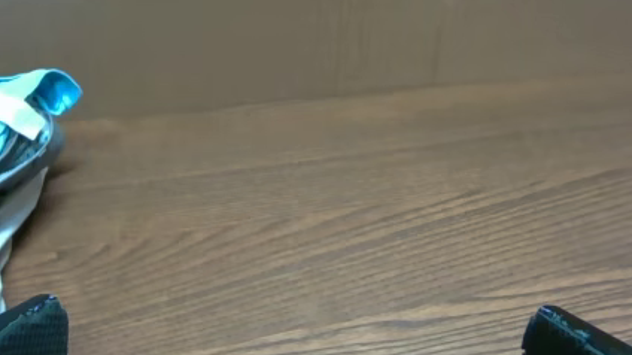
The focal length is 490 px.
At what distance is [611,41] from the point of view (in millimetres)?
734

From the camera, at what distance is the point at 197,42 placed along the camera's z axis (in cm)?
56.0

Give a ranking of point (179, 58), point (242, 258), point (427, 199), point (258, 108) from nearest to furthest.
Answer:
point (242, 258) → point (427, 199) → point (179, 58) → point (258, 108)

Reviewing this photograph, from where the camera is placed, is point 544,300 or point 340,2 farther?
point 340,2

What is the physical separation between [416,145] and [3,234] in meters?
0.395

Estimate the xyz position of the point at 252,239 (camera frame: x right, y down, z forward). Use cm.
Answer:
(-5.1, 4.9, 39.4)

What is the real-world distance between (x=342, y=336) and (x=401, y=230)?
122 mm

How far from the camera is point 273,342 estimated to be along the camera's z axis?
0.308m

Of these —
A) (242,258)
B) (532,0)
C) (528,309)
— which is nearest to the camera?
(528,309)

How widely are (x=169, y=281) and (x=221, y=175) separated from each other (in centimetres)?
14.7

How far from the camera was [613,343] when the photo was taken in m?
0.077

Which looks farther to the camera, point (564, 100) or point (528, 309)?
point (564, 100)

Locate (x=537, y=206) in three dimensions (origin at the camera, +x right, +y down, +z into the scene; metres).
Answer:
(0.198, 0.026, 0.443)

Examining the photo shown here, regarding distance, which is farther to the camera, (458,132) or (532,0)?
(532,0)

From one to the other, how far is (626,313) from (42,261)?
1.378 ft

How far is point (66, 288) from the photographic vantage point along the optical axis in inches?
13.42

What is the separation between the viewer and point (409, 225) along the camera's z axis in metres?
0.414

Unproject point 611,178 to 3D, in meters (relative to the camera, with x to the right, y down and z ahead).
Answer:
(0.292, 0.000, 0.486)

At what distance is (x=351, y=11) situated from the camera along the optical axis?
0.592 meters

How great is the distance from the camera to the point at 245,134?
55.0 cm

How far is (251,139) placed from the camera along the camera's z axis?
543mm

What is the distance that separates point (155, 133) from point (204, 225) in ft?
0.629

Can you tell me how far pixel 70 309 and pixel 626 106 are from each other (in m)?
0.680
